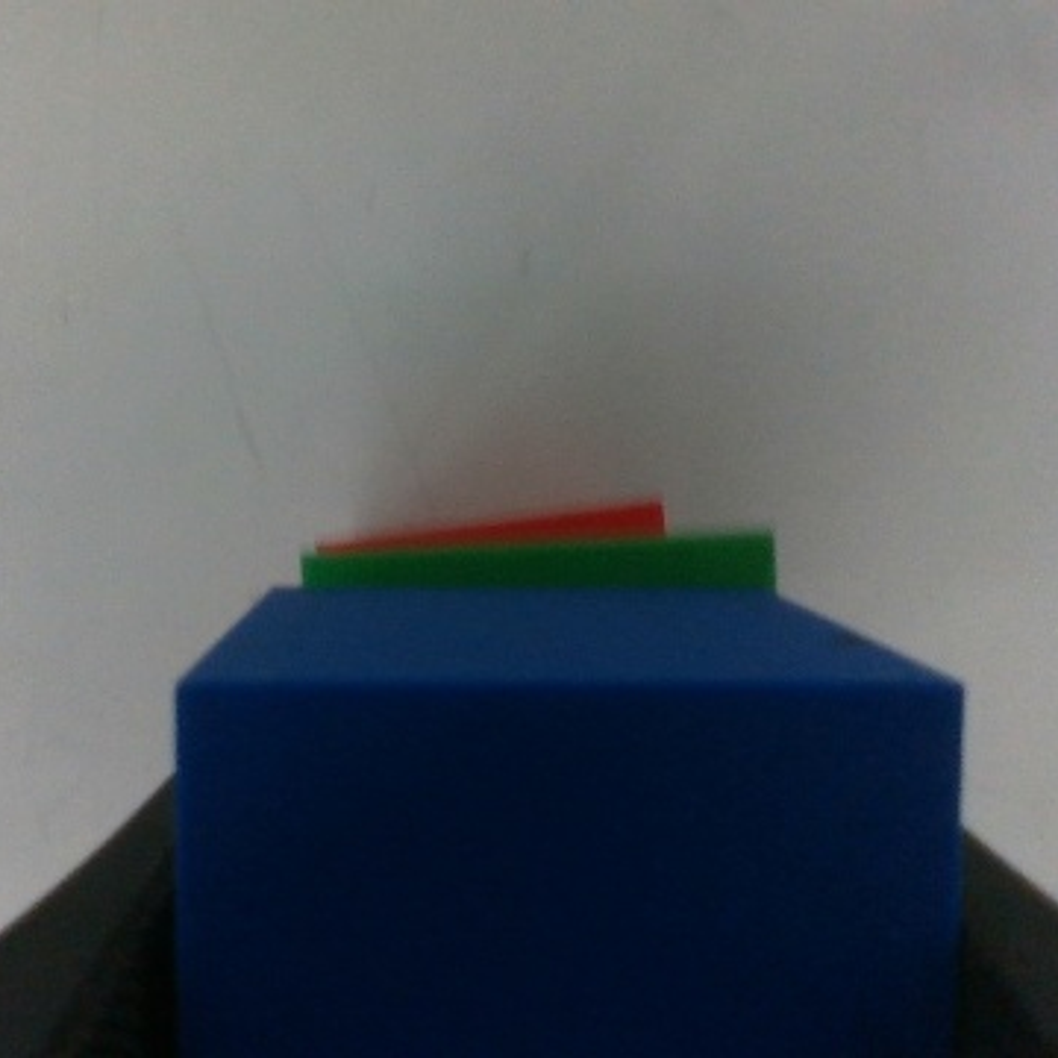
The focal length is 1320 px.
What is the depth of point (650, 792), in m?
0.10
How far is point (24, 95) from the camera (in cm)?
23.9
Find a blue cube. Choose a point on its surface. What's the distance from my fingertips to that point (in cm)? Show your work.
Where the fingertips would meet: pixel (518, 894), depth: about 11.9 cm
Blue cube: pixel (565, 824), depth: about 10.1 cm
Ahead = object depth - fingertip depth = 10.1 - 11.9 = -1.8 cm
Right of the fingertips: about 0.3 cm
Down from the fingertips: about -1.0 cm
Distance = sqrt(ahead^2 + right^2 + down^2) = sqrt((-1.8)^2 + 0.3^2 + (-1.0)^2) = 2.1 cm
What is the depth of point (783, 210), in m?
0.24
